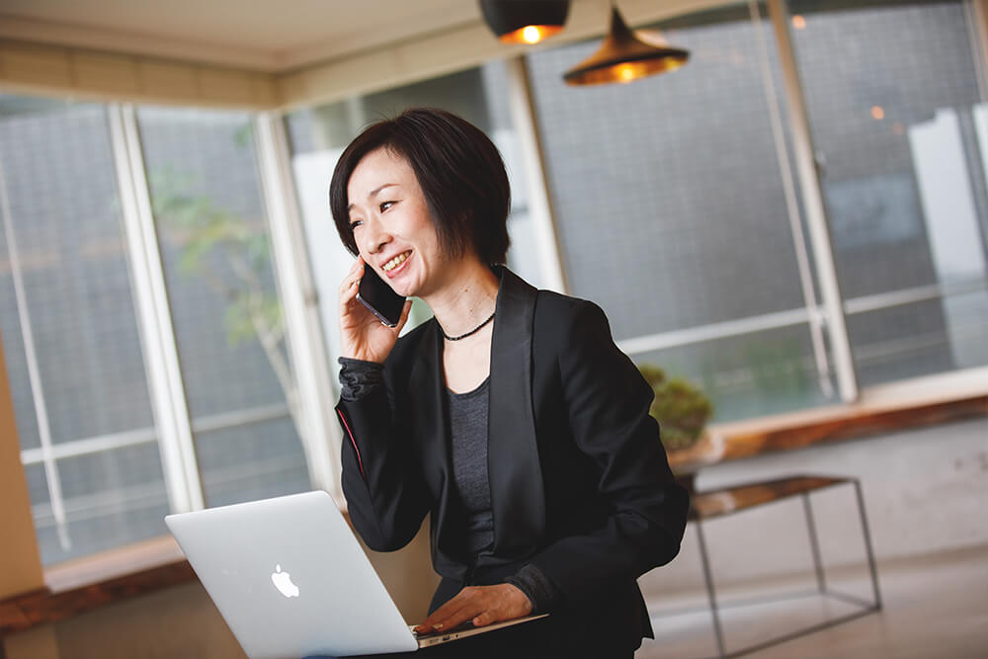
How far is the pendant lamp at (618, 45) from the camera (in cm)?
302.3
